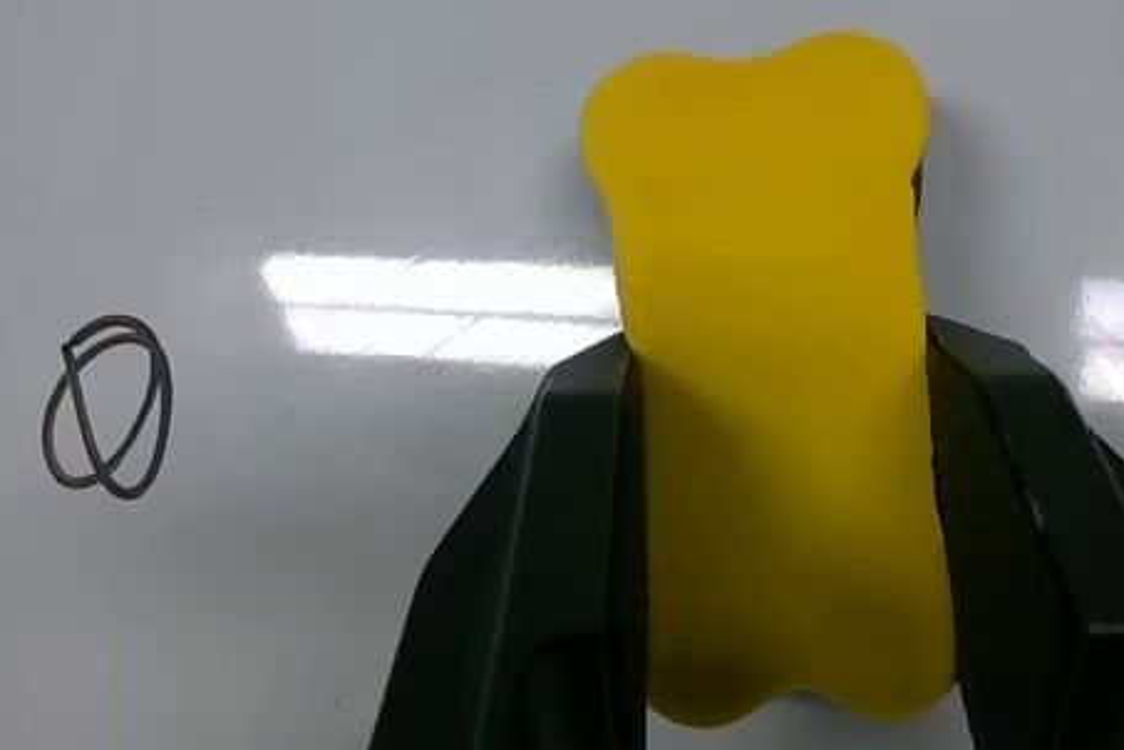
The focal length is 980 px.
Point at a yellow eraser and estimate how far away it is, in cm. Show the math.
Pixel: (767, 401)
Edge pixels: (752, 57), (782, 697)
Size in pixels = sqrt((782 - 752)**2 + (697 - 57)**2) = 641 px
Real size ~ 6.2 cm
Depth = focal length * real size / size in pixels = 980 * 6.2 / 641 = 9.5 cm
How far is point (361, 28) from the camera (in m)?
0.133
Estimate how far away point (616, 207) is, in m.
0.098
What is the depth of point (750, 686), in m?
0.090
